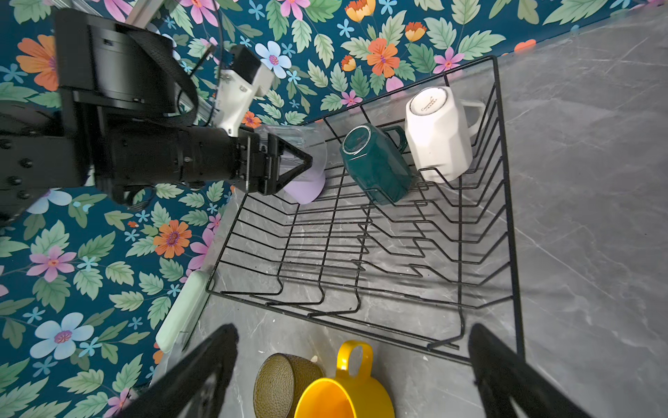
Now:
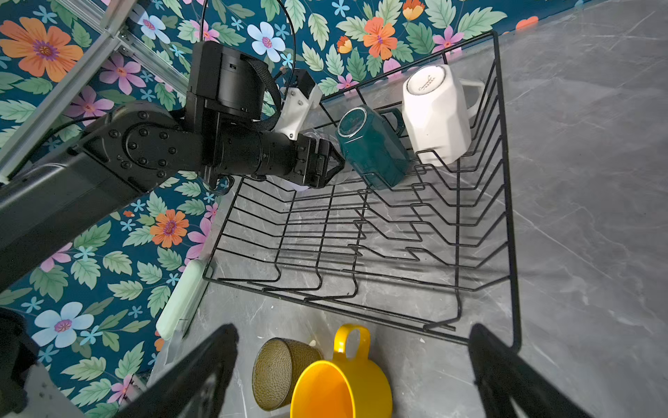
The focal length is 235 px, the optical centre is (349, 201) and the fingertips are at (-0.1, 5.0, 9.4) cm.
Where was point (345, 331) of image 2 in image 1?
[348, 347]
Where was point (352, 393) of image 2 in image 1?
[355, 411]
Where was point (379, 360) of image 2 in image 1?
[382, 378]
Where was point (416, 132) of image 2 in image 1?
[419, 150]
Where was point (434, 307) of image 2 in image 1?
[437, 324]
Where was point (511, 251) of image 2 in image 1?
[513, 268]
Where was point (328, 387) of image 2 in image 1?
[331, 406]
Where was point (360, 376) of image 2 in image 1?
[363, 394]
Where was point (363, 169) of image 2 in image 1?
[367, 184]
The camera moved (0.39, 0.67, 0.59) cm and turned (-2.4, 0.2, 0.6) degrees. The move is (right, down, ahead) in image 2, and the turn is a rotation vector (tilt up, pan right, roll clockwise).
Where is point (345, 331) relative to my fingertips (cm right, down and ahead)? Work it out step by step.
Match in image 1: (348, 347)
Lens distortion: small
Corrected for the turn = (348, 347) rotated by (2.4, -0.2, -0.6) degrees = (349, 334)
Parallax in x = 349 - 345 = 4 px, too small to triangulate
Depth ≈ 27.1 cm
Right of the camera ≈ -0.5 cm
Down from the camera ≈ 14.0 cm
Offset = (right, down, depth) - fingertips = (-0.5, 14.0, 27.1) - (-0.1, 5.0, 9.4) = (-0.4, 9.0, 17.7) cm
Between the fingers? no
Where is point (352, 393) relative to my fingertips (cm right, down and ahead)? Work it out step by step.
Match in image 1: (355, 411)
Lens distortion: small
Corrected for the turn = (355, 411) rotated by (2.4, -0.2, -0.6) degrees = (356, 394)
Parallax in x = 356 - 352 = 4 px, too small to triangulate
Depth ≈ 22.0 cm
Right of the camera ≈ 0.2 cm
Down from the camera ≈ 16.9 cm
Offset = (right, down, depth) - fingertips = (0.2, 16.9, 22.0) - (-0.1, 5.0, 9.4) = (0.3, 11.9, 12.6) cm
Between the fingers? no
